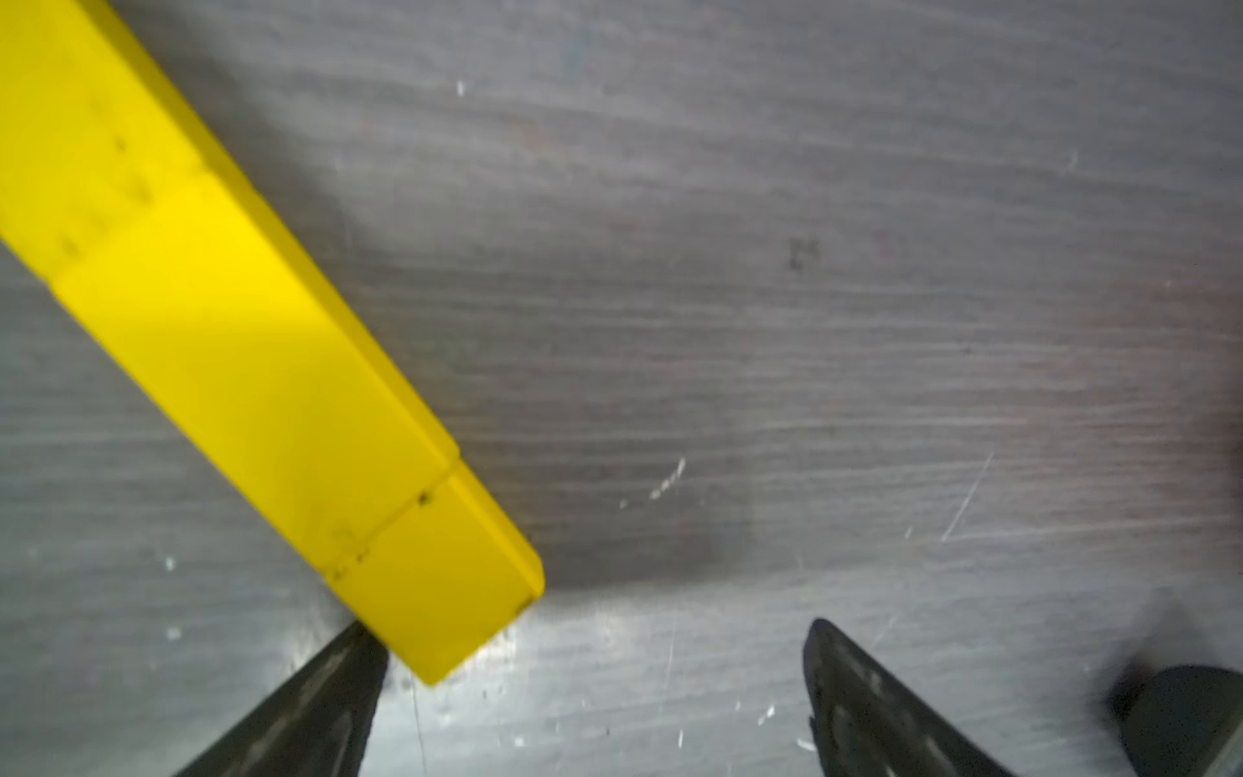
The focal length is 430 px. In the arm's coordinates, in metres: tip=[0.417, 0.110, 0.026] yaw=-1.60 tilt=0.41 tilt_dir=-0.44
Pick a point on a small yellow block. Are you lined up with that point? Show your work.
Small yellow block: at (136, 217)
Going straight down, the gripper lands at: (598, 612)
Offset right in the picture ≈ -0.075 m
Offset up in the picture ≈ 0.077 m
Picture right, in the arm's axes = (cos(yaw), sin(yaw)) = (cos(-1.60), sin(-1.60)) = (-0.029, -1.000)
Picture up, in the arm's axes = (-sin(yaw), cos(yaw)) = (1.000, -0.029)
Move = offset right · picture right + offset up · picture up = -0.075 · (-0.029, -1.000) + 0.077 · (1.000, -0.029) = (0.079, 0.073) m
Goal = tip + move = (0.417, 0.110) + (0.079, 0.073) = (0.496, 0.183) m
Length of the move = √(0.079² + 0.073²) = 0.108 m
Lined up (within 0.02 m)? 0.108 ≥ 0.02, so no
